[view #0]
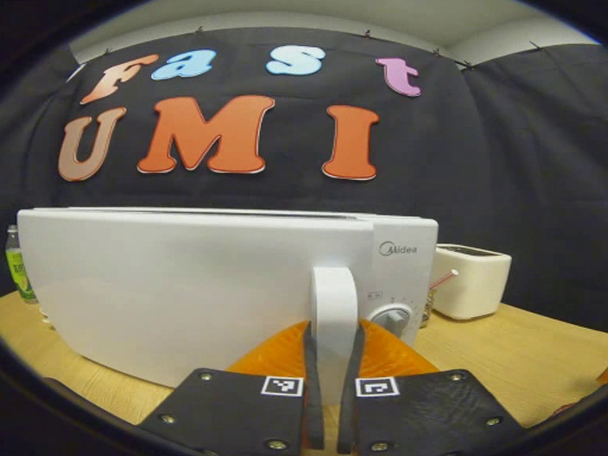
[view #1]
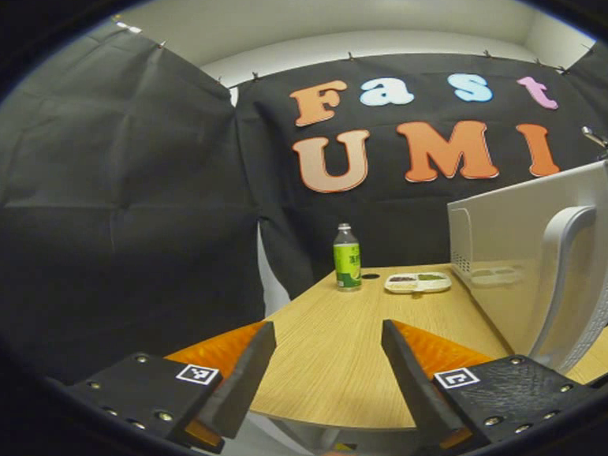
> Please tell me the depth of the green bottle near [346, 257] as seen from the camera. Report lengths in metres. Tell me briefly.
Somewhere near 0.603 metres.
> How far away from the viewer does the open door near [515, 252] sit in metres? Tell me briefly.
Roughly 0.220 metres.
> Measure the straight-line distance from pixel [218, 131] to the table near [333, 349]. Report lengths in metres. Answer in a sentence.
My estimate is 1.070 metres.
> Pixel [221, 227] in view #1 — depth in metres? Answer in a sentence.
It's roughly 0.948 metres from the lens.
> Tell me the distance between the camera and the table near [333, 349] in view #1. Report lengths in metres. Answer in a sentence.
It's 0.317 metres away.
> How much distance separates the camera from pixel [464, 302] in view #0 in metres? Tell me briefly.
0.354 metres or so.
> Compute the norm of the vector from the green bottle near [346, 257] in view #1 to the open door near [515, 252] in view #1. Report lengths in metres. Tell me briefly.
Somewhere around 0.412 metres.
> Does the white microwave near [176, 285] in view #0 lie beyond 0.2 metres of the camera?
no
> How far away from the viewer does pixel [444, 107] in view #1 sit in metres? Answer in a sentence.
It's roughly 0.782 metres from the lens.
